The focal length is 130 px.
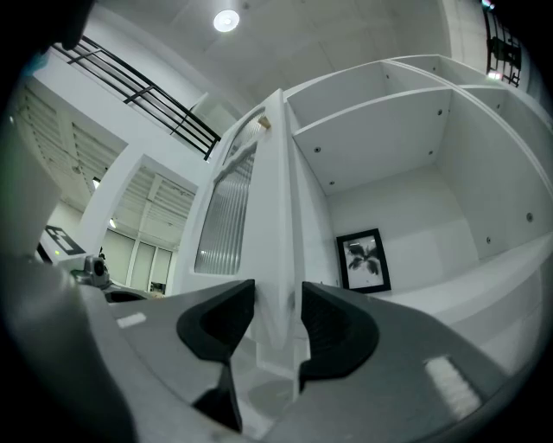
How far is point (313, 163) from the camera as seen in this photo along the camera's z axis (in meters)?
0.299

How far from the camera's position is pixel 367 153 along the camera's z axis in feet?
0.843

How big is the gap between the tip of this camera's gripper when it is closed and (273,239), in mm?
36

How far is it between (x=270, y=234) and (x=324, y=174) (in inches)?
10.96

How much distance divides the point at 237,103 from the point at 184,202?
8.806 feet

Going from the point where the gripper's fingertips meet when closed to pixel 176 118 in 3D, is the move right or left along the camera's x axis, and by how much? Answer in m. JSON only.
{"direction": "left", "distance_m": 1.660}

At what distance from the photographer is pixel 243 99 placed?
8.541ft

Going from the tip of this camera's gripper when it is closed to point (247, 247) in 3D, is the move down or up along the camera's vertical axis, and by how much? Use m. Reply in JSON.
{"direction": "up", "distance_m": 0.024}

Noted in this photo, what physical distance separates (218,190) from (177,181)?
157.7 centimetres

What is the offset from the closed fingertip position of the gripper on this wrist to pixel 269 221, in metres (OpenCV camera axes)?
(-0.002, -0.050, 0.017)

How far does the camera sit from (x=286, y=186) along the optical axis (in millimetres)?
132

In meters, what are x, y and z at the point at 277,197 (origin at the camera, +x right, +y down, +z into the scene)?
(-0.001, -0.021, 0.128)

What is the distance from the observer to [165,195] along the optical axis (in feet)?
5.978

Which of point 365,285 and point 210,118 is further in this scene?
point 210,118

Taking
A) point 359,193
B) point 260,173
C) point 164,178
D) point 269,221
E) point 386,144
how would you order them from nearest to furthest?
point 269,221, point 260,173, point 386,144, point 359,193, point 164,178

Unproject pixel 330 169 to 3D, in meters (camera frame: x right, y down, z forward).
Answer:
(0.132, -0.127, 0.310)

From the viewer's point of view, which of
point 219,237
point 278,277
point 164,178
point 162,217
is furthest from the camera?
point 162,217

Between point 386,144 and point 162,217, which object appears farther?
point 162,217

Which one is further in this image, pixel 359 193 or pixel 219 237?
pixel 359 193

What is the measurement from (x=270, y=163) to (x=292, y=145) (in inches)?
4.29

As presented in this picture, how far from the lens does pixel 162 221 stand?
2.601 meters

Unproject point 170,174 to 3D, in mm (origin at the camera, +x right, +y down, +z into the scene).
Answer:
(-1271, -519, 1224)

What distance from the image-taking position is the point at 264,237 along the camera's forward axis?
0.395 feet

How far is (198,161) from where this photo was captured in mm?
1491

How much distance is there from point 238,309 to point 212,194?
28.5cm

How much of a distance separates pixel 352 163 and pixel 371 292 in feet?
1.017

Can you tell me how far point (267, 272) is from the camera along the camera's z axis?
0.349 ft
